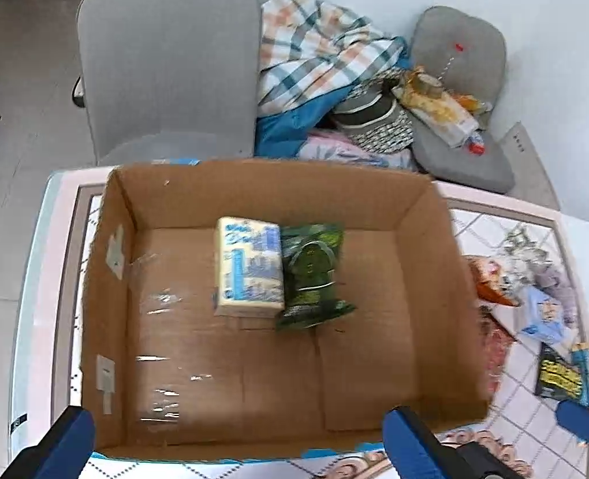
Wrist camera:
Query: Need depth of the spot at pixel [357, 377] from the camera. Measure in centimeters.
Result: approx. 33.5 centimetres
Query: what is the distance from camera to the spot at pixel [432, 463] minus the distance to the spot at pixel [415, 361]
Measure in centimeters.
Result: approx. -28.3 centimetres
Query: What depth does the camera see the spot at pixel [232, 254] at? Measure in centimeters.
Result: approx. 32.2 centimetres
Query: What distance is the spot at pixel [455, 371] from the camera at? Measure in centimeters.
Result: approx. 29.3 centimetres
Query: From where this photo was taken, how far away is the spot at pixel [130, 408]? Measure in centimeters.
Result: approx. 27.4 centimetres
